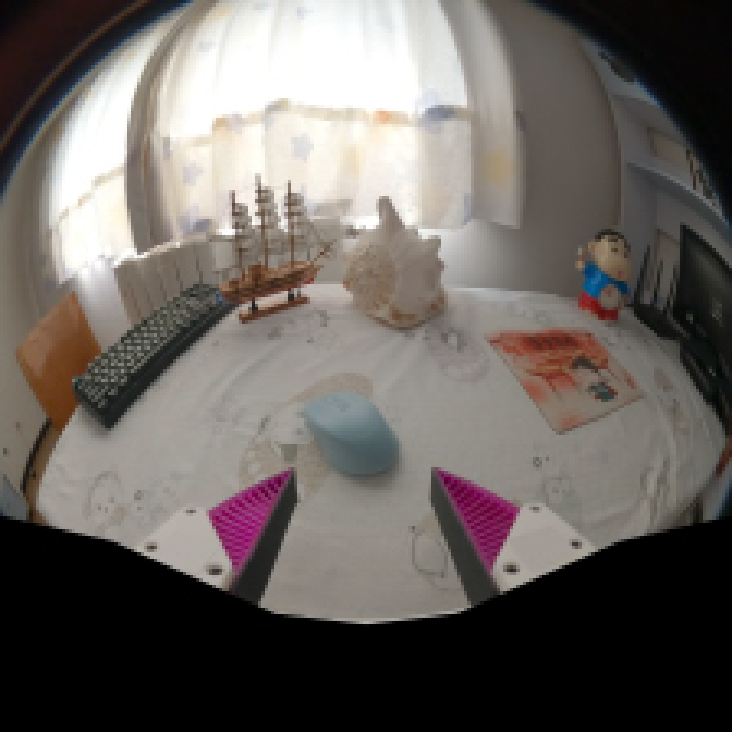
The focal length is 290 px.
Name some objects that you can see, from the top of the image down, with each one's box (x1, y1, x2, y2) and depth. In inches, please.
- wooden model sailing ship: [219, 180, 333, 324], 16.9 in
- large white seashell: [343, 196, 448, 327], 16.3 in
- red illustrated mouse pad: [487, 330, 644, 431], 13.4 in
- light blue computer mouse: [301, 392, 399, 477], 9.1 in

